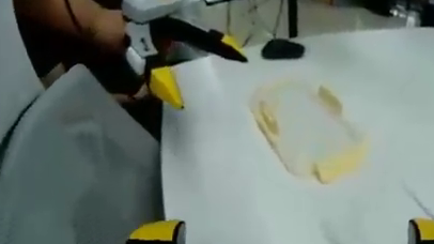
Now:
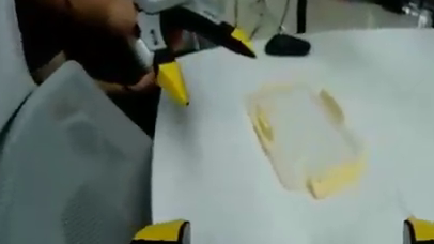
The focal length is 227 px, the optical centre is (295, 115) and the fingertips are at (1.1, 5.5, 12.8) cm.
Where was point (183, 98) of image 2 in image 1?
[178, 103]
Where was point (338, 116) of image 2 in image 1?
[338, 110]
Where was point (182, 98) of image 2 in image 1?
[177, 103]
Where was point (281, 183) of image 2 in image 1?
[288, 171]
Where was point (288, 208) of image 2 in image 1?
[295, 194]
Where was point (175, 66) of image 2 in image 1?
[168, 71]
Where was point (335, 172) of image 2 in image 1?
[339, 160]
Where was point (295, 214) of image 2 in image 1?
[304, 199]
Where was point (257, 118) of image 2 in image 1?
[261, 113]
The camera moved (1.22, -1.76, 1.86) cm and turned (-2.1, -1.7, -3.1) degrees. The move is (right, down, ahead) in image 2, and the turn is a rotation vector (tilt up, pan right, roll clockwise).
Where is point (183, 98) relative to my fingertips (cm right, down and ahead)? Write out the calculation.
Same point in image 1: (178, 103)
Lens distortion: too large to triangulate
Depth ~ 21.2 cm
Right of the camera ~ -11.5 cm
Down from the camera ~ -1.6 cm
Offset = (right, down, depth) - fingertips = (-11.5, -1.6, 21.2) - (1.1, 5.5, 12.8) = (-12.6, -7.1, 8.4) cm
Would closing now pinch that exact spot? no
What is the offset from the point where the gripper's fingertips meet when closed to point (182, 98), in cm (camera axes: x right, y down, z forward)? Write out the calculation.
Same point in image 1: (177, 103)
Lens distortion: too large to triangulate
Depth ~ 21.2 cm
Right of the camera ~ -11.6 cm
Down from the camera ~ -1.6 cm
Offset = (right, down, depth) - fingertips = (-11.6, -1.6, 21.2) - (1.1, 5.5, 12.8) = (-12.7, -7.1, 8.4) cm
Would closing now pinch that exact spot? no
